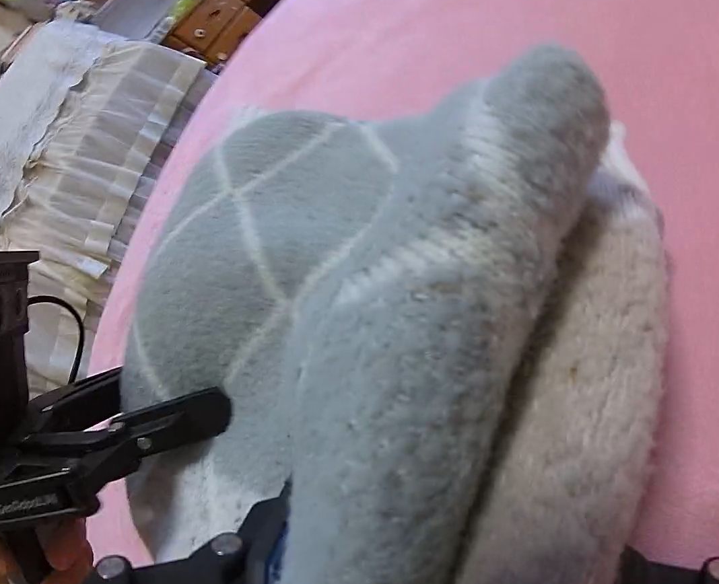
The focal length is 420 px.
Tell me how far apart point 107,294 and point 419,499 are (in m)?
1.07

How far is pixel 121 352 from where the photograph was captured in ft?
1.40

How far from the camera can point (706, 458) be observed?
8.2 cm

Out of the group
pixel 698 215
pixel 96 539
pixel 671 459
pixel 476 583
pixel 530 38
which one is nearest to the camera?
pixel 476 583

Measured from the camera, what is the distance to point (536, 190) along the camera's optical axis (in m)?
0.07

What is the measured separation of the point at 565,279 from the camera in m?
0.07

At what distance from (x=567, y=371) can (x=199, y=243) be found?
178 mm

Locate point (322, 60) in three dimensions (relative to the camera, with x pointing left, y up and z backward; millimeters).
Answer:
(47, 250, -394)

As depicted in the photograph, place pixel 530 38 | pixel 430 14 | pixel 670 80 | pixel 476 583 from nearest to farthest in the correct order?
pixel 476 583
pixel 670 80
pixel 530 38
pixel 430 14

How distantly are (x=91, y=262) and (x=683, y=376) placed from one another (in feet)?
3.62

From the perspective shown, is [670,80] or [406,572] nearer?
[406,572]

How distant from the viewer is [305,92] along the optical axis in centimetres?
37.9

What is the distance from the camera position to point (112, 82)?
3.064 feet

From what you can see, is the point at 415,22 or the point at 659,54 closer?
the point at 659,54

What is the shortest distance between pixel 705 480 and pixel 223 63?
5.203 ft

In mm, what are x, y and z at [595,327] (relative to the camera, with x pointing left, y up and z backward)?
(-42, -5, -65)

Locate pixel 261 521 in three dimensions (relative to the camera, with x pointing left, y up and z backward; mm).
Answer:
(25, -52, -84)

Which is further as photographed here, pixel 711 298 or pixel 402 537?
pixel 711 298

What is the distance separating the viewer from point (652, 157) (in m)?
0.13

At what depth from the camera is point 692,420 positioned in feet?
0.29

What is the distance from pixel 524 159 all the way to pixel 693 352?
0.09 meters

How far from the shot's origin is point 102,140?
91.9 centimetres

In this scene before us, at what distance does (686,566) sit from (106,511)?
20.64 inches
